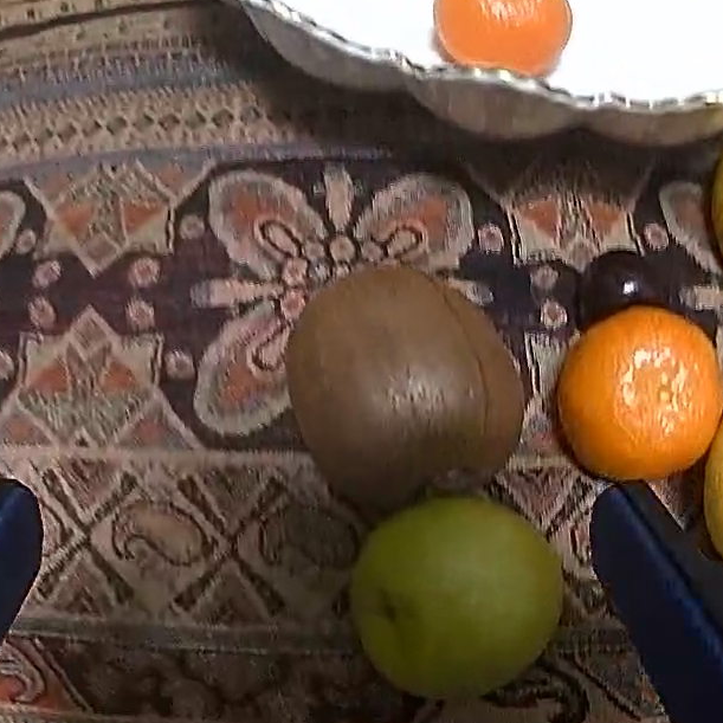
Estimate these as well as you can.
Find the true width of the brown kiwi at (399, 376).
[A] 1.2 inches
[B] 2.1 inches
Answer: B
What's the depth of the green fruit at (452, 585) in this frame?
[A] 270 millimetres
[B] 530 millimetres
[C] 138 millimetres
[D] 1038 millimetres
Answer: C
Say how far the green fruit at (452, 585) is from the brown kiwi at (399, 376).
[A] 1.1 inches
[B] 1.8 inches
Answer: B
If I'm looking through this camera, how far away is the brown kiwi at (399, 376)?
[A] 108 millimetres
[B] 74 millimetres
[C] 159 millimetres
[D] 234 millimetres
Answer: C
